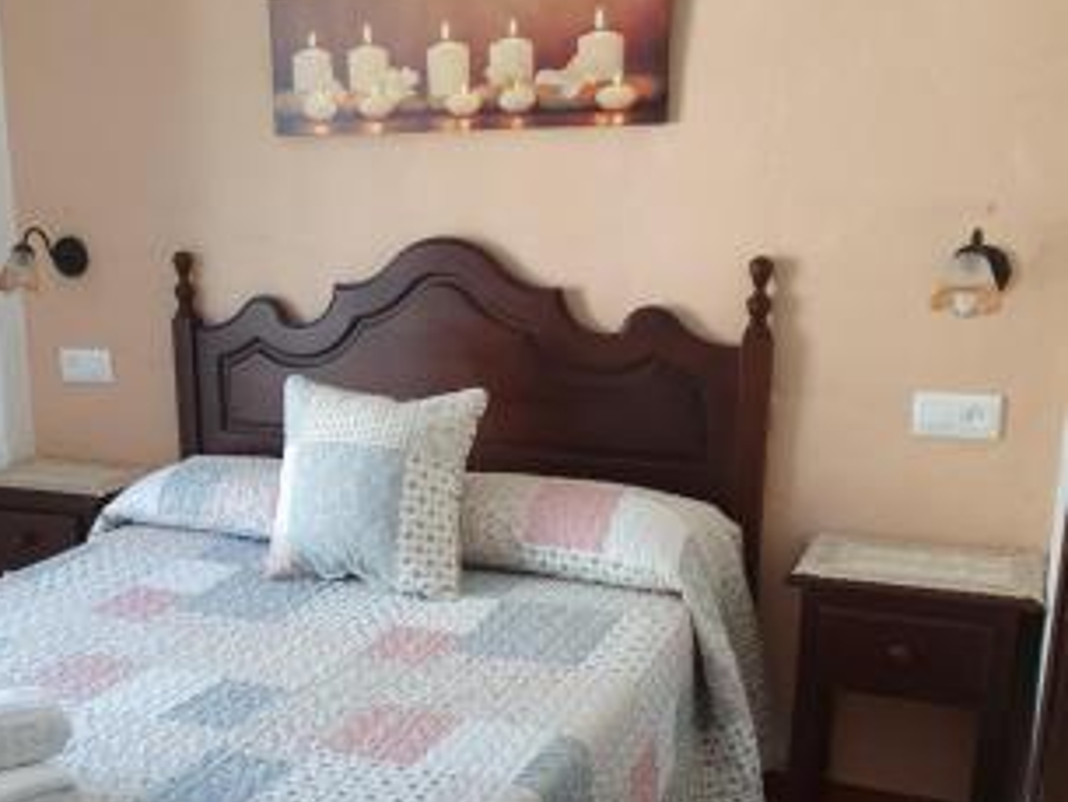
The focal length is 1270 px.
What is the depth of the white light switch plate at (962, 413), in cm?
257.4
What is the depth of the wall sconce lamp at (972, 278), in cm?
243.3
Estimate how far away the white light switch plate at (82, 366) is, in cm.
342.8
